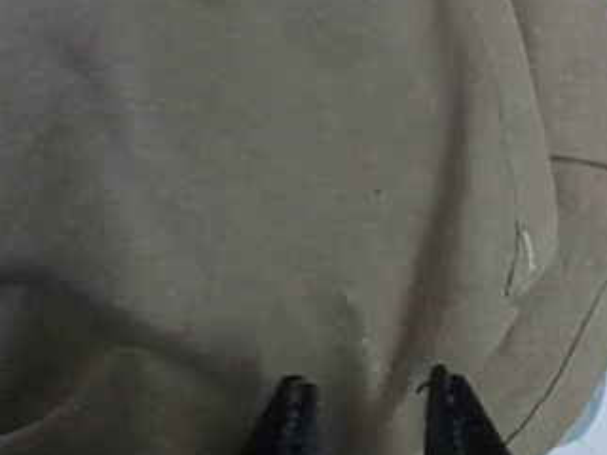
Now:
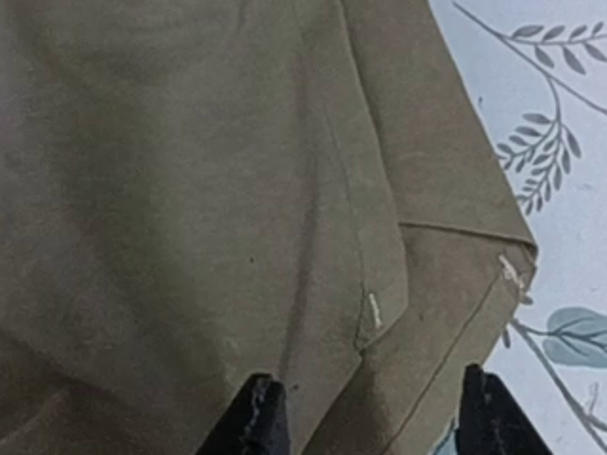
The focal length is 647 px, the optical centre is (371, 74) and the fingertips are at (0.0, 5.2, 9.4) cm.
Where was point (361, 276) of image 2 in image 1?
[514, 211]
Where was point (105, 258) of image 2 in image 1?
[192, 185]
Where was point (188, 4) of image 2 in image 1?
out of view
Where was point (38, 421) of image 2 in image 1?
[90, 395]
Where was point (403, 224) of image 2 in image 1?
[551, 156]
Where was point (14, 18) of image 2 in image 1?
out of view
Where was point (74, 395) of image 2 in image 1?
[139, 360]
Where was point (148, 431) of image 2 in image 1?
[239, 404]
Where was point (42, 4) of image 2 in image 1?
out of view
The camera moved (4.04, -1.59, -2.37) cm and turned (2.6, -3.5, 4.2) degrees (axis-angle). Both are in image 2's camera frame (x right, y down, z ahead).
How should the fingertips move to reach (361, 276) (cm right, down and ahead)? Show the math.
Match in image 1: (514, 211)
Lens distortion: small
Corrected for the turn = (514, 211) rotated by (-2.6, 3.5, -4.2) degrees = (569, 232)
Disparity in x = 569 - 361 = 208 px
Pixels from centre = 569 - 371 = 198 px
Depth = (focal length × move right - pixels from centre × move ahead) / disparity = (647 × 4.04 - 198 × (-2.37)) / 208 = (2613.88 - (-469.26)) / 208 = 3083.14 / 208 = 14.8 cm
Right of the camera ≈ -0.3 cm
Down from the camera ≈ 4.8 cm
Offset = (right, down, depth) - fingertips = (-0.3, 4.8, 14.8) - (0.0, 5.2, 9.4) = (-0.3, -0.4, 5.4) cm
Between the fingers? no
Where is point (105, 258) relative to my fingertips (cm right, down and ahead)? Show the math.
Match in image 1: (192, 185)
Lens distortion: too large to triangulate
Depth ≈ 14.5 cm
Right of the camera ≈ -6.5 cm
Down from the camera ≈ 4.5 cm
Offset = (right, down, depth) - fingertips = (-6.5, 4.5, 14.5) - (0.0, 5.2, 9.4) = (-6.5, -0.7, 5.1) cm
Between the fingers? no
